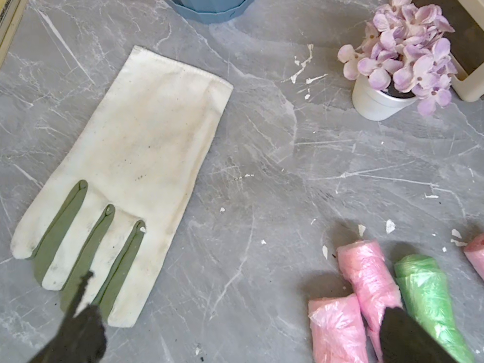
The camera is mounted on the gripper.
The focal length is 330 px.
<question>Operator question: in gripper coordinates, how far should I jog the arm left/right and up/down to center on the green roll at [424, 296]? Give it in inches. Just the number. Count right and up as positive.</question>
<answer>[+6.2, -5.7]</answer>
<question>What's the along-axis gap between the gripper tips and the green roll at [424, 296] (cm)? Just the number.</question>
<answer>12.7</answer>
